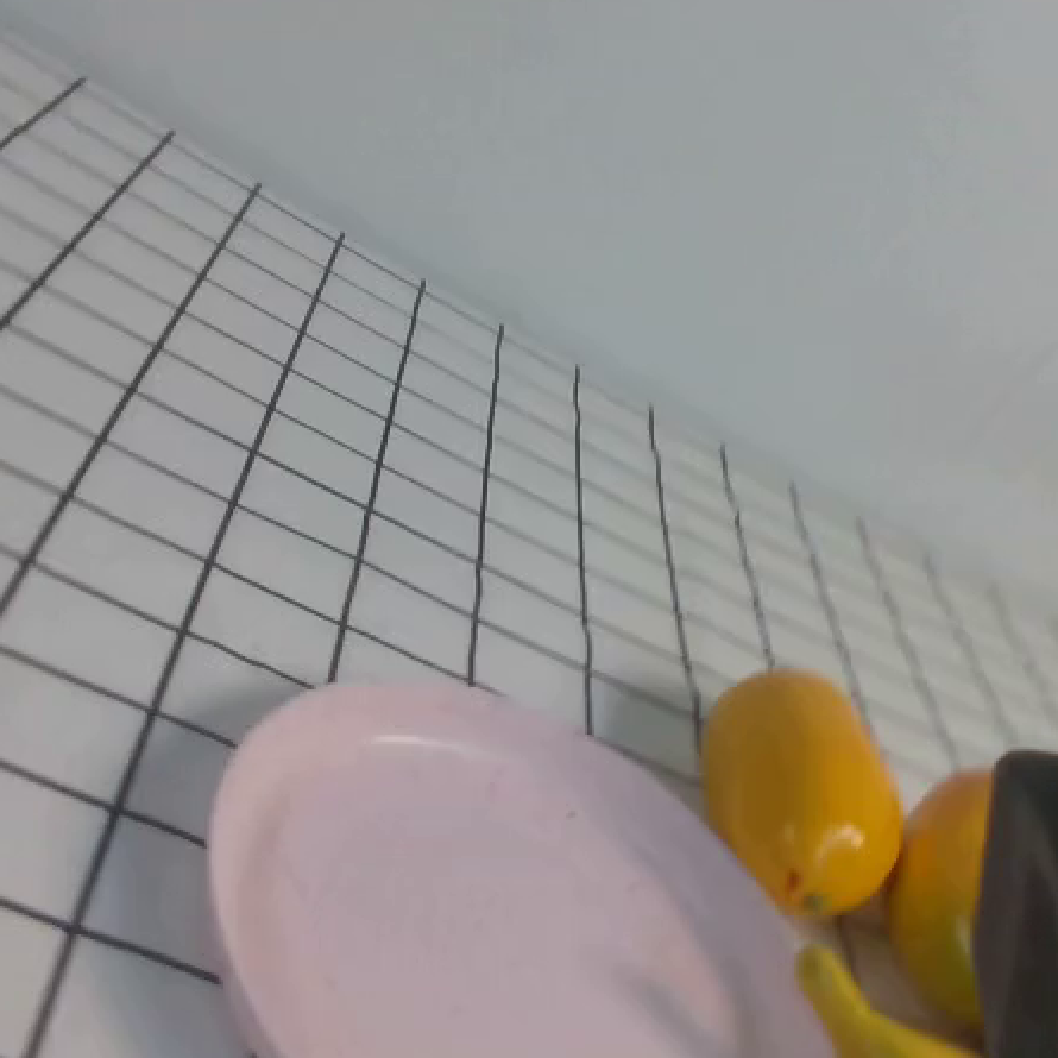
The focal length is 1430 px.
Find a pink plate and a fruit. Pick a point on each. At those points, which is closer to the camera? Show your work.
Pink plate: at (474, 914), depth ≈ 40.0 cm
Fruit: at (800, 797), depth ≈ 46.7 cm
Compare the depths: 40.0 < 46.7
Closer to the camera: pink plate
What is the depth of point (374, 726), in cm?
43.2
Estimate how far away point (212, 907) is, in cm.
33.6
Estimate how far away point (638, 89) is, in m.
0.705
